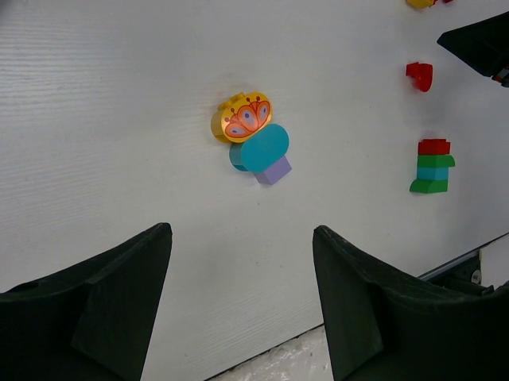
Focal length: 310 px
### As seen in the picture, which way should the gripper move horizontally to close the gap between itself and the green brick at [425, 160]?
Right.

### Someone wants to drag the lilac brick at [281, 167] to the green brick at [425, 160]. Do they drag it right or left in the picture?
Right.

